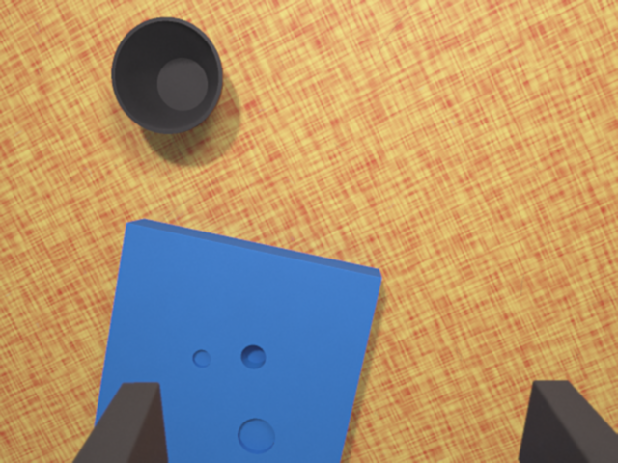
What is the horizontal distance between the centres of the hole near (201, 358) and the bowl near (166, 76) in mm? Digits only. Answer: 207
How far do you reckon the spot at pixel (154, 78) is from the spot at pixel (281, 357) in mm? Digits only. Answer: 233
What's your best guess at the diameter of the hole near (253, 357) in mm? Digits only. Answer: 19
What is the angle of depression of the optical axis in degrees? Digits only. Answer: 82
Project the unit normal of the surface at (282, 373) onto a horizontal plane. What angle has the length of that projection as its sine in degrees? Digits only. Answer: 0
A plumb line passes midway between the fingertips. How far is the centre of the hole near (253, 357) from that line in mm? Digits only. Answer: 110
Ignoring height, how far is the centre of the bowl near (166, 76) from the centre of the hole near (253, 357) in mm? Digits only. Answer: 212
